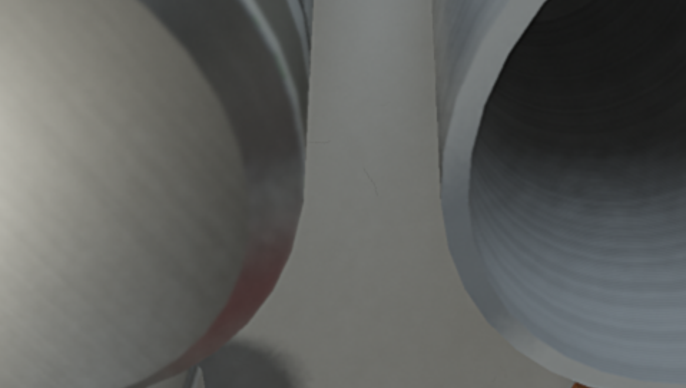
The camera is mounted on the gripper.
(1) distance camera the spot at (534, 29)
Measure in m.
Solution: Approx. 0.184 m.
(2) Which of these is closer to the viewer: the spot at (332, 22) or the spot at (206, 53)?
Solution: The spot at (206, 53).
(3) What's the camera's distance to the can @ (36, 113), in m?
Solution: Approx. 0.056 m.
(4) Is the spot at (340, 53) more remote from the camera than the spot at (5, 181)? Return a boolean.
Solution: True
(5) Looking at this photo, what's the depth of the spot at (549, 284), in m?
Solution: Approx. 0.109 m.
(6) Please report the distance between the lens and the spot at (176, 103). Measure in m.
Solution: Approx. 0.055 m.
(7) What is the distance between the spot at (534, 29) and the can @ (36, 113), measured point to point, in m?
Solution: Approx. 0.149 m.
